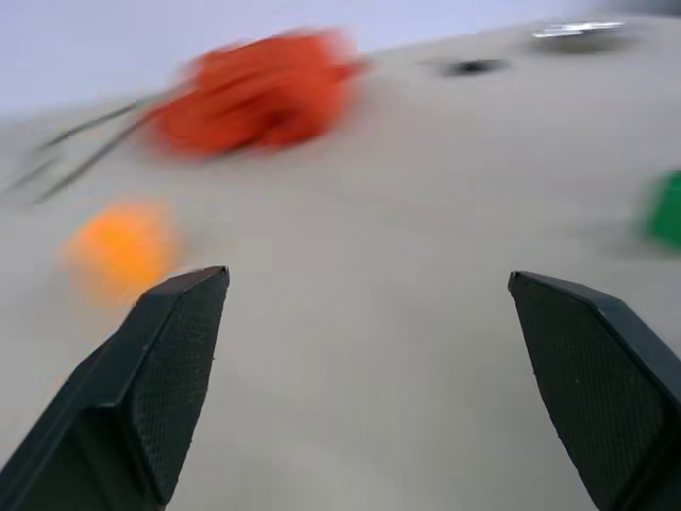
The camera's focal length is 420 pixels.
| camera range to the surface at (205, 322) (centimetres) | 8.5 |
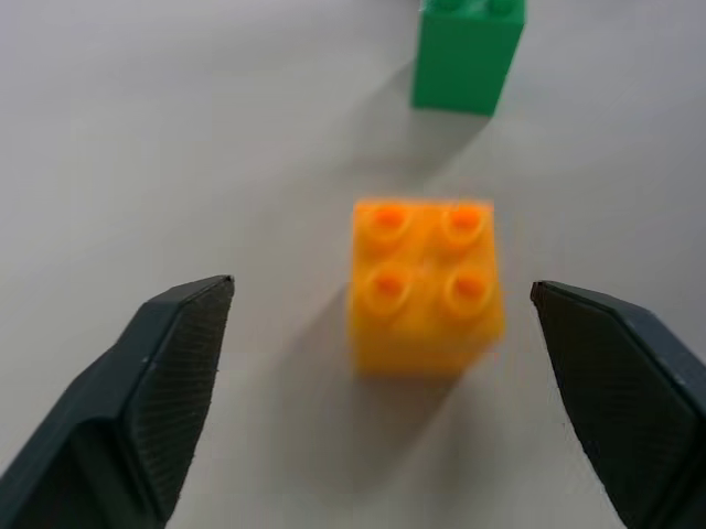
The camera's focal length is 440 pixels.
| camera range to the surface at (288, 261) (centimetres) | 13.5 |
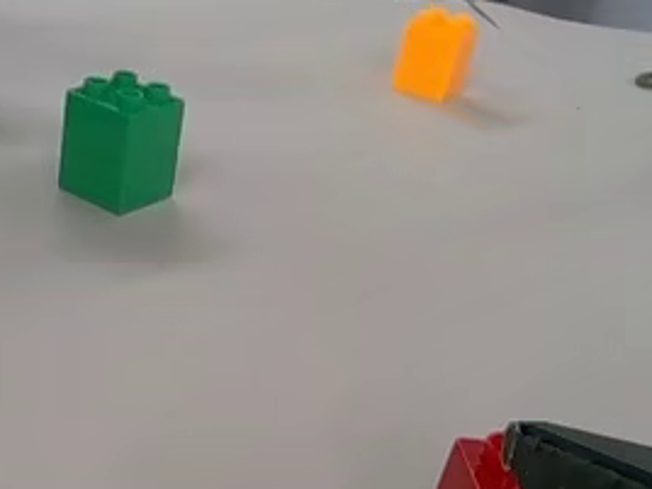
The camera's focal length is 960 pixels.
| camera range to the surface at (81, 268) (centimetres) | 30.9 |
